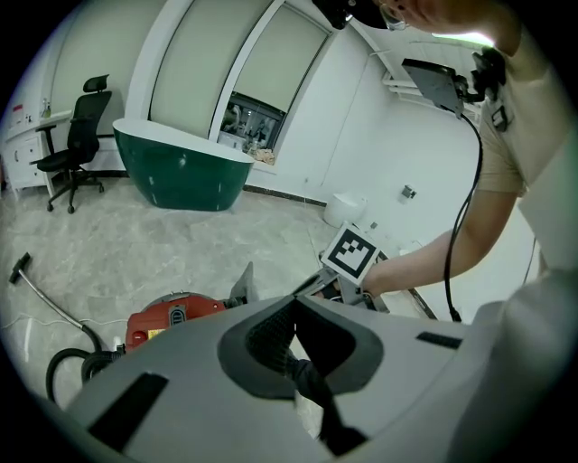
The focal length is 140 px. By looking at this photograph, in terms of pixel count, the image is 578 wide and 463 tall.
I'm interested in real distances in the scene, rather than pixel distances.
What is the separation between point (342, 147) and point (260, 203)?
5.154ft

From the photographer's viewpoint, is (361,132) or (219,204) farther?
(361,132)

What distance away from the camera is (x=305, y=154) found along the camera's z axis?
5.908ft

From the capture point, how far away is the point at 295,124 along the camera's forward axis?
58.04 inches

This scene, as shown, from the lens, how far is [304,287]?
257 mm

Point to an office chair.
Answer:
(78, 135)

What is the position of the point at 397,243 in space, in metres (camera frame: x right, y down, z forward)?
(1.566, 0.179, 1.731)

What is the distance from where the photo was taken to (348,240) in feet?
0.59

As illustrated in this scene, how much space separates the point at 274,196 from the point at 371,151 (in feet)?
6.19

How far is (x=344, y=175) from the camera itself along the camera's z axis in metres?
2.30

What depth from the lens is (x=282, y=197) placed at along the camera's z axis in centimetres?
210.7

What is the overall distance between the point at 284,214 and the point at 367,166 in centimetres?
173.9

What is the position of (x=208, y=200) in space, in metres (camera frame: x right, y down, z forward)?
(-0.721, -0.270, 1.057)

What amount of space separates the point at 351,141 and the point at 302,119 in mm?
944

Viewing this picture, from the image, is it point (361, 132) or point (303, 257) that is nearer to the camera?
point (303, 257)

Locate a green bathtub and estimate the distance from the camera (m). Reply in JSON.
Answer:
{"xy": [186, 176], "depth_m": 0.818}

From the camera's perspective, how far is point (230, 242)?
98.9 centimetres

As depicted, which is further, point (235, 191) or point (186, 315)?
point (235, 191)

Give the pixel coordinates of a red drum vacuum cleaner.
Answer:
(172, 319)

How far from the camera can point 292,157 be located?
176.7cm
